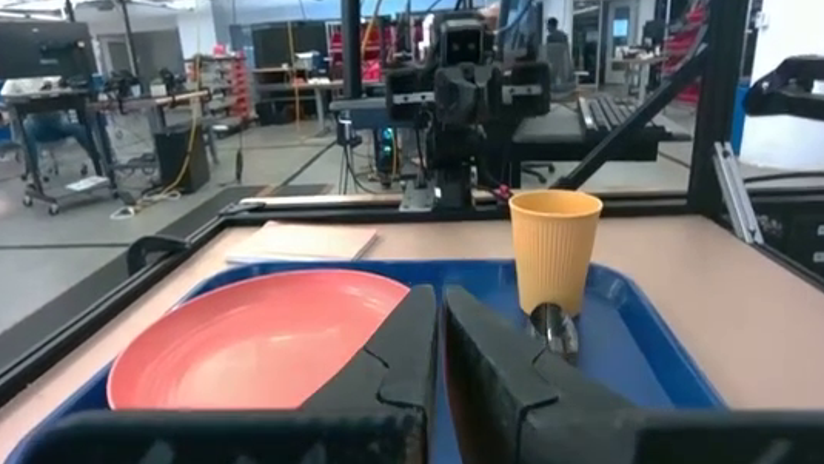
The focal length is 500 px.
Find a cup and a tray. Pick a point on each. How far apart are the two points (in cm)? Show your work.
Cup: pixel (558, 253), depth ≈ 46.6 cm
Tray: pixel (636, 359), depth ≈ 41.6 cm
Difference in the image plane ≈ 9.9 cm
Depth difference = 46.6 - 41.6 = 5.0 cm
Distance = √(difference in the image plane² + depth difference²) = √(9.9² + 5.0²) = 11.1 cm
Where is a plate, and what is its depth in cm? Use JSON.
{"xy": [250, 347], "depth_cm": 43.3}
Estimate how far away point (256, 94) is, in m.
5.12
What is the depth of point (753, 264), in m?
0.57
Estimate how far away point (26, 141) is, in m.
4.19
